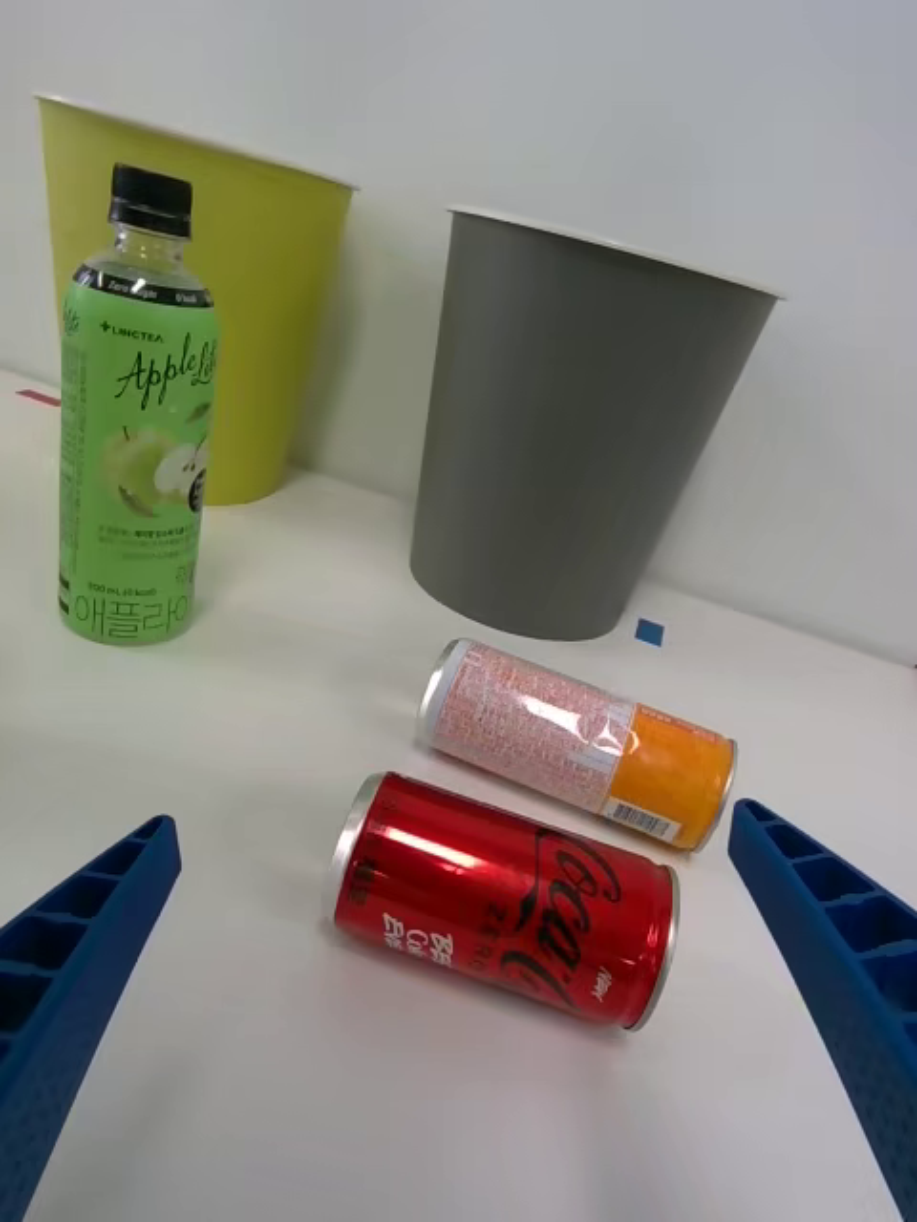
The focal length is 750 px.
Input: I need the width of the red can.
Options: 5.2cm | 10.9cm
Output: 5.2cm
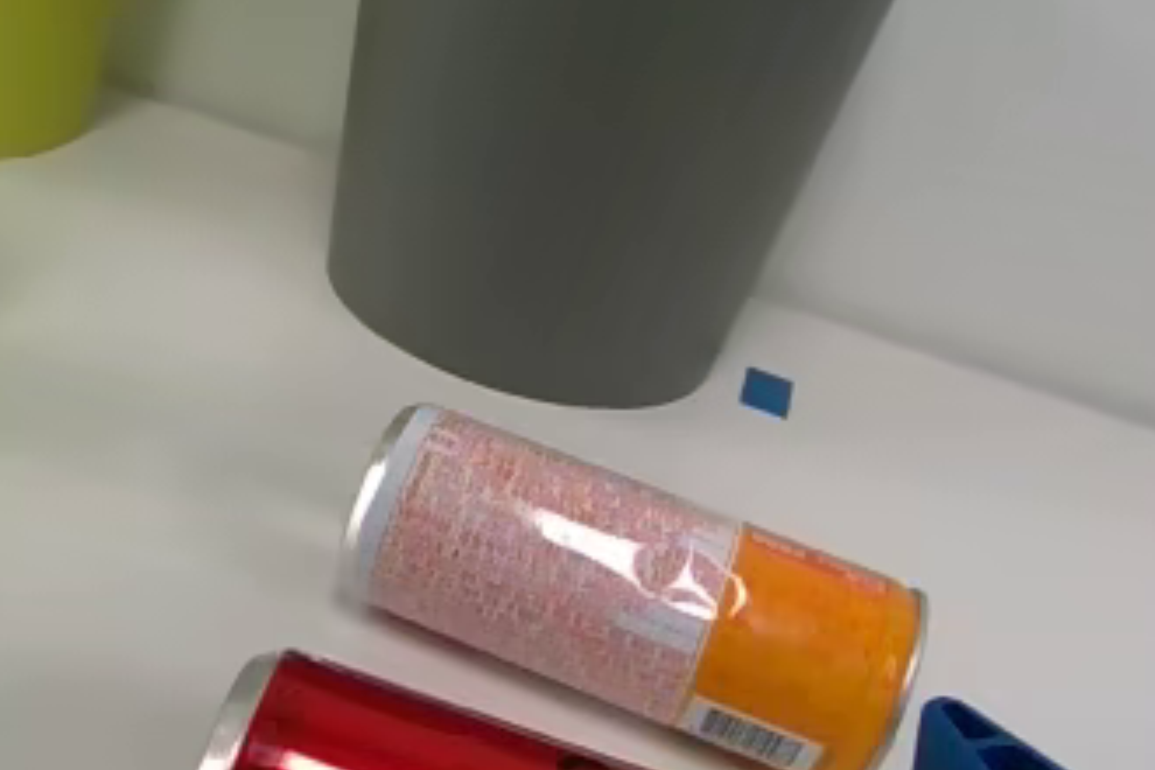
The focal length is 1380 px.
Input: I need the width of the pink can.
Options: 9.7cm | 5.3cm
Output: 5.3cm
